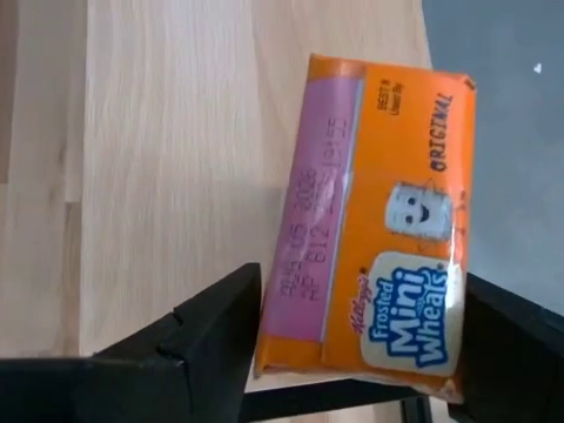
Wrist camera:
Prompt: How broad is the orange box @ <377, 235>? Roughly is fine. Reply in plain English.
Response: Approximately 40 millimetres.

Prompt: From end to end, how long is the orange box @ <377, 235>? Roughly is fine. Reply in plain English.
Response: Around 70 millimetres long.

